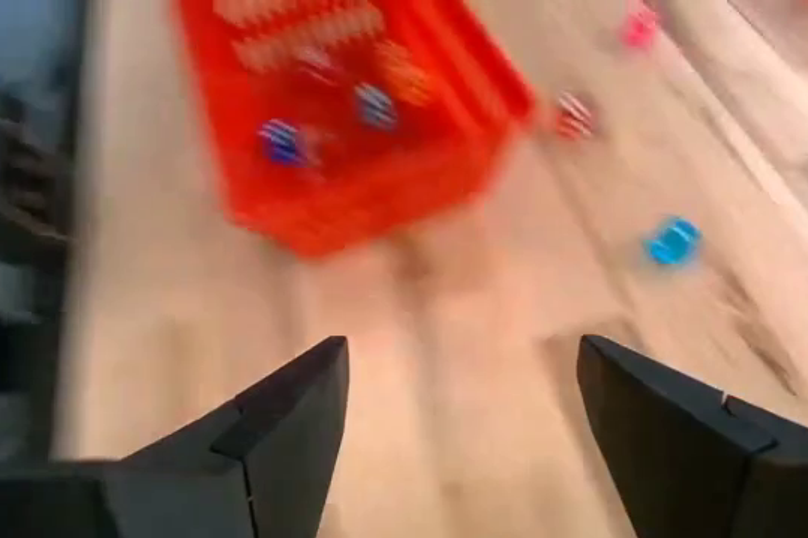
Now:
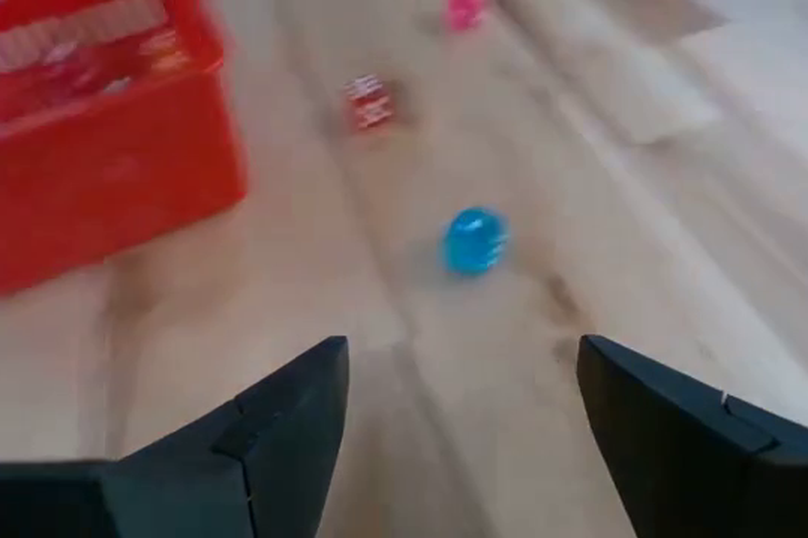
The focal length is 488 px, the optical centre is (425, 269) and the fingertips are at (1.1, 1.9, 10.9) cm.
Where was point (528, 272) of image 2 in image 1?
[712, 267]
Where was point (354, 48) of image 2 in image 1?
[546, 58]
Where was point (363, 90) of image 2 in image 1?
[567, 104]
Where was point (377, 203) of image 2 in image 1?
[587, 202]
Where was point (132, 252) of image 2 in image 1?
[399, 230]
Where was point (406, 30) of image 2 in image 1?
[587, 44]
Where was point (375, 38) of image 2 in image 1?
[560, 49]
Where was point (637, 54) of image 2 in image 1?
[786, 77]
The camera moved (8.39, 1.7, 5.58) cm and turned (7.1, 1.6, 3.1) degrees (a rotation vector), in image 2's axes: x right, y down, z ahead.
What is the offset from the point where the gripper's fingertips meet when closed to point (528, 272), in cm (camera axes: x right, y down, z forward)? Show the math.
Match in image 1: (712, 267)
Lens distortion: small
Without the rotation = (712, 267) rotated by (-7.1, -1.6, -3.1) degrees = (696, 312)
Parallax in x = 696 - 528 = 168 px
Pixels from centre = 696 - 425 = 271 px
Depth = (focal length * move right - pixels from centre * move ahead) / parallax = (488 * 8.39 - 271 * 5.58) / 168 = (4094.32 - 1512.18) / 168 = 2582.14 / 168 = 15.4 cm
Right of the camera = (x - centre x) * depth / focal length = (528 - 425) * 15.4 / 488 = 3.3 cm
Down from the camera = (y - centre y) * depth / focal length = (272 - 269) * 15.4 / 488 = 0.1 cm
Offset = (right, down, depth) - fingertips = (3.3, 0.1, 15.4) - (1.1, 1.9, 10.9) = (2.2, -1.8, 4.5) cm
Between the fingers? no
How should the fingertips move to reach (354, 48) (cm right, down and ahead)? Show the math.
Match in image 1: (546, 58)
Lens distortion: small
Without the rotation = (546, 58) rotated by (-7.1, -1.6, -3.1) degrees = (517, 122)
Parallax in x = 517 - 354 = 163 px
Pixels from centre = 517 - 425 = 92 px
Depth = (focal length * move right - pixels from centre * move ahead) / parallax = (488 * 8.39 - 92 * 5.58) / 163 = (4094.32 - 513.36) / 163 = 3580.96 / 163 = 22.0 cm
Right of the camera = (x - centre x) * depth / focal length = (354 - 425) * 22.0 / 488 = -3.2 cm
Down from the camera = (y - centre y) * depth / focal length = (48 - 269) * 22.0 / 488 = -10.0 cm
Offset = (right, down, depth) - fingertips = (-3.2, -10.0, 22.0) - (1.1, 1.9, 10.9) = (-4.3, -11.9, 11.1) cm
Between the fingers? no
